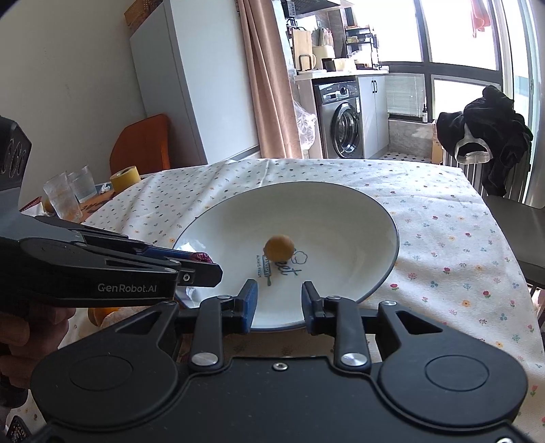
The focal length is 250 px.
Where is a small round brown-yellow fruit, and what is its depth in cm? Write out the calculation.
Pixel: (279, 248)
Edge pixels: (268, 259), (290, 239)
Apparent span = sqrt((290 - 268)^2 + (259 - 239)^2) = 30 px
Real span ≈ 2.8 cm
Distance from the camera = focal length * real span / apparent span = 250 * 2.8 / 30 = 23.3 cm
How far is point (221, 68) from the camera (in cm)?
98.4
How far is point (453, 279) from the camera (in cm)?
18.3
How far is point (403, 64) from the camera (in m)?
2.012
